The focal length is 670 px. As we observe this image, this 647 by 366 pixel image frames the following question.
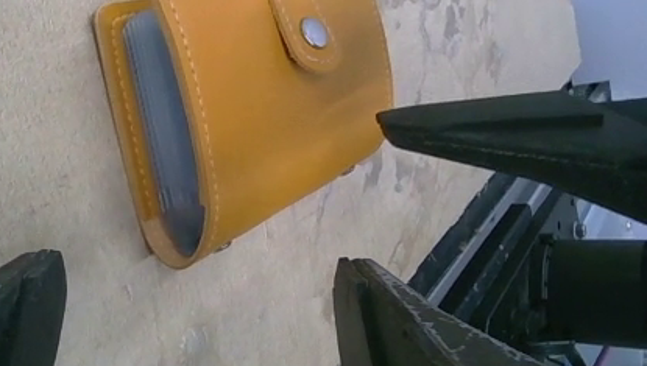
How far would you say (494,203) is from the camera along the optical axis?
41.5cm

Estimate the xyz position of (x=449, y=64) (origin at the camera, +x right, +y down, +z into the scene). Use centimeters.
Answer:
(6.6, -6.4, 36.8)

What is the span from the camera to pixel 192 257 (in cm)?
17.4

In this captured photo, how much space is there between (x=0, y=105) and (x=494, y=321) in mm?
296

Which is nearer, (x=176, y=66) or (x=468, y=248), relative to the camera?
(x=176, y=66)

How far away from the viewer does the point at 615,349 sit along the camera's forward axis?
41.8 cm

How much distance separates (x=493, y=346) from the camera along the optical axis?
9.9cm

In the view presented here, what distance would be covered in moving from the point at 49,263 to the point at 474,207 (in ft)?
0.962

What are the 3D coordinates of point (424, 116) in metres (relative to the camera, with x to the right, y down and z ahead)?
(0.026, -0.018, 0.181)

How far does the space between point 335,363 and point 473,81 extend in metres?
0.203

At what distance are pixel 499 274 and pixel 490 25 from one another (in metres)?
0.151

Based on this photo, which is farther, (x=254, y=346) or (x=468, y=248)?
(x=468, y=248)

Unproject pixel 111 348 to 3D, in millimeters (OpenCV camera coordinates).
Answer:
(-55, 43, 169)

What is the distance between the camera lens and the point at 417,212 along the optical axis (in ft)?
1.069

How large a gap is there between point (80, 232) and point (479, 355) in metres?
0.107

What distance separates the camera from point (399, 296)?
116 mm

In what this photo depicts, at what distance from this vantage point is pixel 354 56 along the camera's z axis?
0.705 feet

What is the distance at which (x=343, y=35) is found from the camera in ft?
0.689

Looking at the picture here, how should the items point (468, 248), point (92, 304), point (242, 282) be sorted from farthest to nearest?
1. point (468, 248)
2. point (242, 282)
3. point (92, 304)

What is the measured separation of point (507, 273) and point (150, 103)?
282 millimetres

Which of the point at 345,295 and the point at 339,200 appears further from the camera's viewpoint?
the point at 339,200

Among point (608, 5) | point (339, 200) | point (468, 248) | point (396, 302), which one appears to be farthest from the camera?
point (608, 5)

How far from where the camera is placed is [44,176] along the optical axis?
0.503ft
